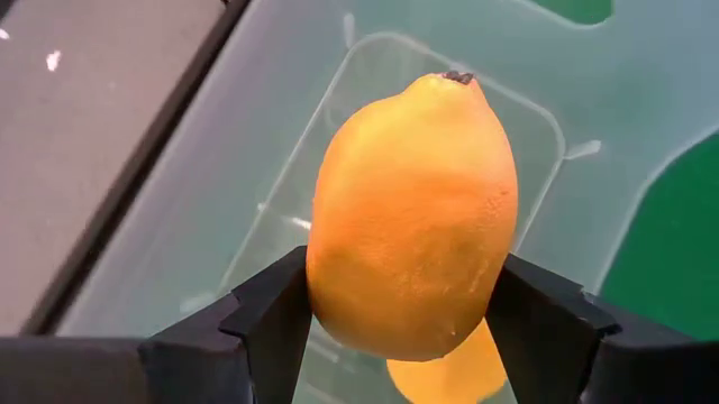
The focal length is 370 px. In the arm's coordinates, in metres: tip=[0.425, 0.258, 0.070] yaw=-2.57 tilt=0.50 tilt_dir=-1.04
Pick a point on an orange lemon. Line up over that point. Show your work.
Orange lemon: pixel (410, 213)
Going straight down, the gripper lands at: (396, 269)
Offset right in the image ≈ -0.001 m
Offset up in the image ≈ 0.013 m
Image right, in the arm's axes = (cos(yaw), sin(yaw)) = (cos(-2.57), sin(-2.57)) = (-0.841, -0.541)
Image up, in the arm's axes = (-sin(yaw), cos(yaw)) = (0.541, -0.841)
Move = offset right · image right + offset up · image up = -0.001 · (-0.841, -0.541) + 0.013 · (0.541, -0.841) = (0.008, -0.010) m
Goal = tip + move = (0.425, 0.258) + (0.008, -0.010) = (0.433, 0.248) m
Length of the move = √(0.008² + (-0.010)²) = 0.013 m
Lined up before moving (within 0.02 m)? 0.013 < 0.02, so yes
